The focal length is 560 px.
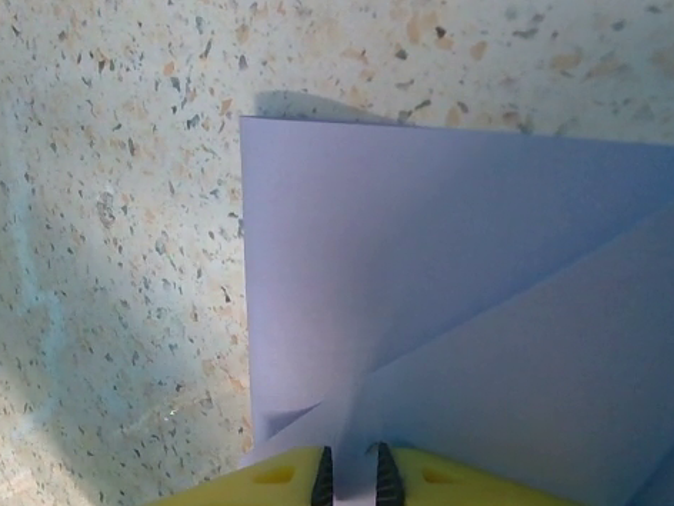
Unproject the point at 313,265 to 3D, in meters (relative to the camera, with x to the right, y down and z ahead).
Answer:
(-0.004, 0.002, 0.093)

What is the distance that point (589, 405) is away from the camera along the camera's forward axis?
68 millimetres

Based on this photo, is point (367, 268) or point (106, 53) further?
point (106, 53)

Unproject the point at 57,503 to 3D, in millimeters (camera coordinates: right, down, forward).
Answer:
(-98, 88, 195)

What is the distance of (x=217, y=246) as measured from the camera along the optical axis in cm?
10.9

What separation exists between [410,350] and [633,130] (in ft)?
0.140

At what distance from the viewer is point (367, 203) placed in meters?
0.084

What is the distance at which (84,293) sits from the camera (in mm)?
148

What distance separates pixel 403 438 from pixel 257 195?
0.156 feet

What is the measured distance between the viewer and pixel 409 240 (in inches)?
3.16

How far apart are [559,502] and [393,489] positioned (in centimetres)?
2.1

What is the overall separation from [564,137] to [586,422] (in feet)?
0.115

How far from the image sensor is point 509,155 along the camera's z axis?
0.069 metres

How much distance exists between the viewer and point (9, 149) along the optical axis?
15.9 cm

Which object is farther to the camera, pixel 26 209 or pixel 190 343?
pixel 26 209

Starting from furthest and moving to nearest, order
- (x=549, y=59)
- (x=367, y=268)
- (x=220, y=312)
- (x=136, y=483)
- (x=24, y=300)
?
(x=24, y=300)
(x=136, y=483)
(x=220, y=312)
(x=367, y=268)
(x=549, y=59)

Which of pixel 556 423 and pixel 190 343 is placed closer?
pixel 556 423

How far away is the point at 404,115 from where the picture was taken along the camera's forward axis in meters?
0.078

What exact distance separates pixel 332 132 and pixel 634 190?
4.3cm

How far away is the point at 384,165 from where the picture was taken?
0.081 meters

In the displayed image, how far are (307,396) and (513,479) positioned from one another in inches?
1.54

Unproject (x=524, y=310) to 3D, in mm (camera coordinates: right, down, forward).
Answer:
(24, 7, 71)

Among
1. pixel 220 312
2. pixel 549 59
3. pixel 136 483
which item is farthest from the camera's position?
pixel 136 483
